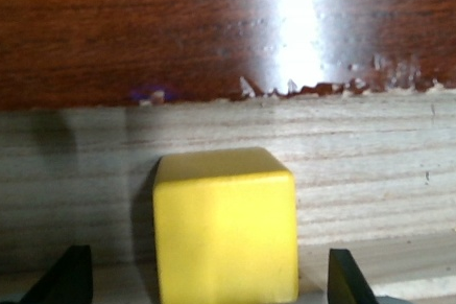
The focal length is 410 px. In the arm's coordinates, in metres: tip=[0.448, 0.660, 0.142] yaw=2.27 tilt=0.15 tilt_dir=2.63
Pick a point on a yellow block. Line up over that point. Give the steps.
Yellow block: pixel (225, 231)
Spot straight below the gripper: (213, 258)
Error right in the image ≈ 0.003 m
Error up in the image ≈ 0.019 m
Image right, in the arm's axes = (cos(yaw), sin(yaw)) = (cos(2.27), sin(2.27)) = (-0.644, 0.765)
Image up, in the arm's axes = (-sin(yaw), cos(yaw)) = (-0.765, -0.644)
Move = error right * image right + error up * image up = 0.003 * (-0.644, 0.765) + 0.019 * (-0.765, -0.644) = (-0.016, -0.010) m
New position = tip + move = (0.448, 0.660) + (-0.016, -0.010) = (0.432, 0.650) m
Distance to move = sqrt((-0.016)^2 + (-0.010)^2) = 0.019 m
Lined up already (within 0.02 m)? 0.019 < 0.02, so yes
